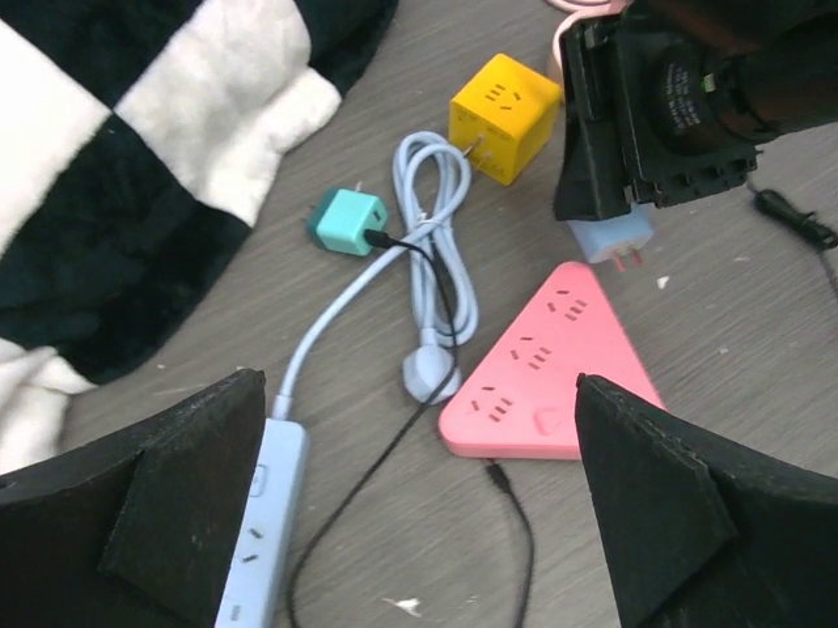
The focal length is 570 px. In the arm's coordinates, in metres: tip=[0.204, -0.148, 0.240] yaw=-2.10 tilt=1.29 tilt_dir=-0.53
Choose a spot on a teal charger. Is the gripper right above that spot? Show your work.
Teal charger: at (348, 215)
Where the gripper would land: (424, 492)
Gap right in the image ≈ -0.054 m
Gap up in the image ≈ 0.183 m
Image right, in the arm's axes = (cos(yaw), sin(yaw)) = (cos(-2.10), sin(-2.10)) = (-0.505, -0.863)
Image up, in the arm's axes = (-sin(yaw), cos(yaw)) = (0.863, -0.505)
Move = gap right × image right + gap up × image up = -0.054 × (-0.505, -0.863) + 0.183 × (0.863, -0.505) = (0.185, -0.046) m
New position = tip + move = (0.204, -0.148) + (0.185, -0.046) = (0.389, -0.194) m
Length of the move = √(0.185² + (-0.046)²) = 0.191 m
Lined up (within 0.02 m)? 0.191 ≥ 0.02, so no
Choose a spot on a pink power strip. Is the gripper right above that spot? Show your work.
Pink power strip: at (507, 418)
Where the gripper would land: (424, 492)
Gap right in the image ≈ 0.049 m
Gap up in the image ≈ 0.038 m
Image right, in the arm's axes = (cos(yaw), sin(yaw)) = (cos(-2.10), sin(-2.10)) = (-0.505, -0.863)
Image up, in the arm's axes = (-sin(yaw), cos(yaw)) = (0.863, -0.505)
Move = gap right × image right + gap up × image up = 0.049 × (-0.505, -0.863) + 0.038 × (0.863, -0.505) = (0.008, -0.061) m
New position = tip + move = (0.204, -0.148) + (0.008, -0.061) = (0.212, -0.209) m
Length of the move = √(0.008² + (-0.061)²) = 0.062 m
Lined up (within 0.02 m)? 0.062 ≥ 0.02, so no
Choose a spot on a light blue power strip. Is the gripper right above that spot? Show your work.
Light blue power strip: at (249, 602)
Where the gripper would land: (424, 492)
Gap right in the image ≈ -0.097 m
Gap up in the image ≈ -0.064 m
Image right, in the arm's axes = (cos(yaw), sin(yaw)) = (cos(-2.10), sin(-2.10)) = (-0.505, -0.863)
Image up, in the arm's axes = (-sin(yaw), cos(yaw)) = (0.863, -0.505)
Move = gap right × image right + gap up × image up = -0.097 × (-0.505, -0.863) + (-0.064) × (0.863, -0.505) = (-0.006, 0.116) m
New position = tip + move = (0.204, -0.148) + (-0.006, 0.116) = (0.198, -0.032) m
Length of the move = √((-0.006)² + 0.116²) = 0.116 m
Lined up (within 0.02 m)? 0.116 ≥ 0.02, so no
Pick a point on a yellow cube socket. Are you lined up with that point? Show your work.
Yellow cube socket: at (507, 104)
Where the gripper would land: (424, 492)
Gap right in the image ≈ 0.058 m
Gap up in the image ≈ 0.255 m
Image right, in the arm's axes = (cos(yaw), sin(yaw)) = (cos(-2.10), sin(-2.10)) = (-0.505, -0.863)
Image up, in the arm's axes = (-sin(yaw), cos(yaw)) = (0.863, -0.505)
Move = gap right × image right + gap up × image up = 0.058 × (-0.505, -0.863) + 0.255 × (0.863, -0.505) = (0.191, -0.179) m
New position = tip + move = (0.204, -0.148) + (0.191, -0.179) = (0.395, -0.327) m
Length of the move = √(0.191² + (-0.179)²) = 0.262 m
Lined up (within 0.02 m)? 0.262 ≥ 0.02, so no
